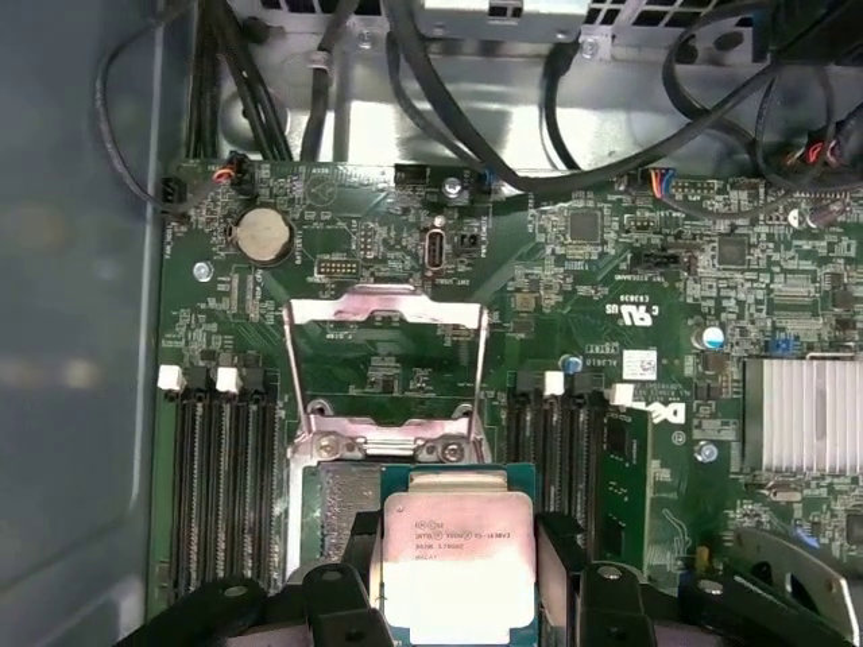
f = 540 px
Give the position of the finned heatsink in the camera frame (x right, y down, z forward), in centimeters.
13.9, 3.1, 19.7
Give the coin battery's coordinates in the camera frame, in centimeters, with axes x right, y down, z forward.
-6.3, -3.5, 20.0
